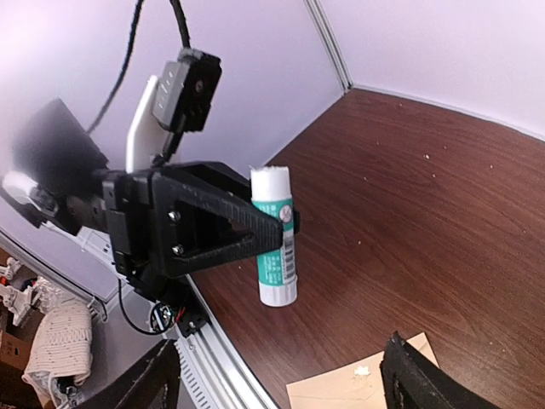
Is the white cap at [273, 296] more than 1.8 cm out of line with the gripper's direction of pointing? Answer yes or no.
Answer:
Yes.
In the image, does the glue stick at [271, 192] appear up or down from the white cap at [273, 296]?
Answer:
up
